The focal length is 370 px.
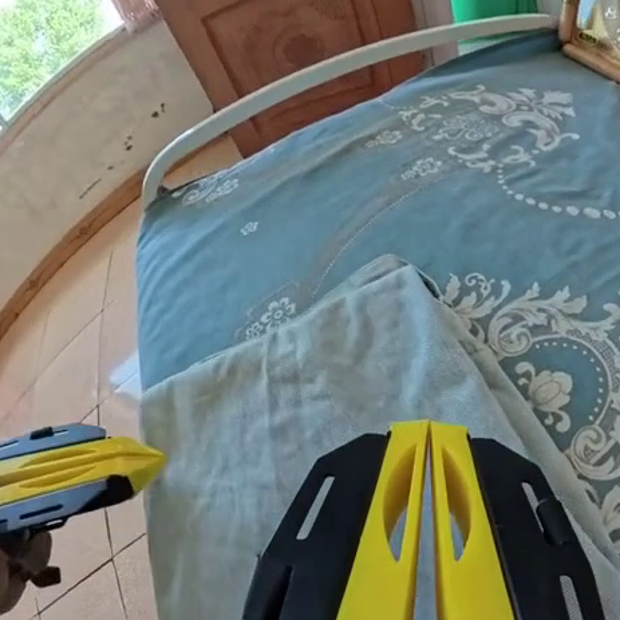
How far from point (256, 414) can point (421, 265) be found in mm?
234

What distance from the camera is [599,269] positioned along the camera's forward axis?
0.32m

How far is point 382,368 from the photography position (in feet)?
0.95

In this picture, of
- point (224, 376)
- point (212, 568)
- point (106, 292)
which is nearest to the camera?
point (212, 568)

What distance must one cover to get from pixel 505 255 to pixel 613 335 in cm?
14.6

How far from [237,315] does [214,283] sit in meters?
0.09

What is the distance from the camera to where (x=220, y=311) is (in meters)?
0.49

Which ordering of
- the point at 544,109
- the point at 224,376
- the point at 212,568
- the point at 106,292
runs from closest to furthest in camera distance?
1. the point at 212,568
2. the point at 224,376
3. the point at 544,109
4. the point at 106,292

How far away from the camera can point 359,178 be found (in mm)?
565

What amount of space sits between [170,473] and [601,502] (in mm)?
370

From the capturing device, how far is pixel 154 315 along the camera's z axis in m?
0.56

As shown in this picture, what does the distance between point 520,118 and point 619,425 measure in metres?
0.54

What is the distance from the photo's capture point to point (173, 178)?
111.21 inches

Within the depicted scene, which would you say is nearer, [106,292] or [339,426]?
[339,426]

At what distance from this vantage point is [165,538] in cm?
27.9

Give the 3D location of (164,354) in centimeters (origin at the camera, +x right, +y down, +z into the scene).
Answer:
(-19.5, 4.7, 49.7)

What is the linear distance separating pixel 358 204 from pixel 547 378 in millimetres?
347

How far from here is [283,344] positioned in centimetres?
34.6

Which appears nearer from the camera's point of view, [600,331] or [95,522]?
[600,331]

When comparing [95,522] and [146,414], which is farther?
[95,522]

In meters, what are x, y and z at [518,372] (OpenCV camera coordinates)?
(0.179, 0.047, 0.288)

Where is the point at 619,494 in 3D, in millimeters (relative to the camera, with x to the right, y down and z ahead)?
(230, 126, 189)

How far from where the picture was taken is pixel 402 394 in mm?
273
